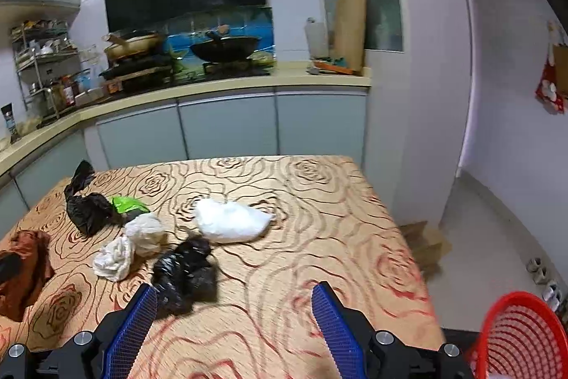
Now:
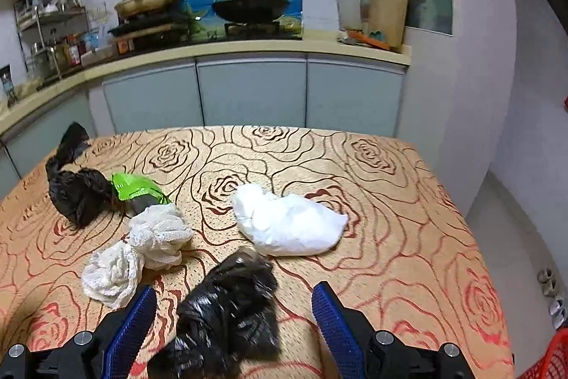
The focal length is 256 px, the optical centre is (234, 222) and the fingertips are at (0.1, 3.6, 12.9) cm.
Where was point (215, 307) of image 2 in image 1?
[173, 262]
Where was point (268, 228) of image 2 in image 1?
[212, 223]
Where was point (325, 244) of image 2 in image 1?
[252, 232]
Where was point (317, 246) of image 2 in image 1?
[247, 234]
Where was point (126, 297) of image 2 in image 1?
[123, 270]
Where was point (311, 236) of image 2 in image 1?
[242, 227]
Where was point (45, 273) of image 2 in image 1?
[63, 267]
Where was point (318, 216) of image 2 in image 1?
[247, 214]
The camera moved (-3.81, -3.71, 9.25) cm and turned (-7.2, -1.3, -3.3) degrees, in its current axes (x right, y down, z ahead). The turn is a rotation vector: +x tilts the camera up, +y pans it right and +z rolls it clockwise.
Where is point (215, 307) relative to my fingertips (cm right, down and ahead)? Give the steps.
In image 1: (173, 262)
Lens distortion: small
Corrected for the turn = (173, 262) rotated by (7.2, 1.3, 3.3) degrees = (178, 226)
Disparity in y = 226 - 307 = -81 px
Pixels from centre = 226 - 222 = 4 px
Depth = (focal length × move down - pixels from centre × move ahead) / disparity = (256 × (-3.71) - 4 × 9.25) / (-81) = (-949.76 - 37) / (-81) = -986.76 / (-81) = 12.2 cm
Right of the camera ≈ -1.0 cm
Down from the camera ≈ 4.2 cm
Offset = (right, down, depth) - fingertips = (-1.0, 4.2, 12.2) - (0.1, 3.6, 12.9) = (-1.1, 0.6, -0.7) cm
Would the fingertips close on that exact spot? yes
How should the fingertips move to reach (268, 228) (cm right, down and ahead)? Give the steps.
In image 1: (212, 223)
Lens distortion: small
Corrected for the turn = (212, 223) rotated by (7.2, 1.3, 3.3) degrees = (219, 190)
Disparity in x = 219 - 268 = -49 px
Pixels from centre = 219 - 234 = -15 px
Depth = (focal length × move right - pixels from centre × move ahead) / disparity = (256 × (-3.81) - (-15) × 9.25) / (-49) = (-975.36 - (-138.75)) / (-49) = -836.61 / (-49) = 17.1 cm
Right of the camera = (x - centre x) × depth / focal length = (268 - 234) × 17.1 / 256 = 2.3 cm
Down from the camera = (y - centre y) × depth / focal length = (228 - 222) × 17.1 / 256 = 0.4 cm
Offset = (right, down, depth) - fingertips = (2.3, 0.4, 17.1) - (0.1, 3.6, 12.9) = (2.2, -3.2, 4.2) cm
Would the fingertips close on that exact spot? no
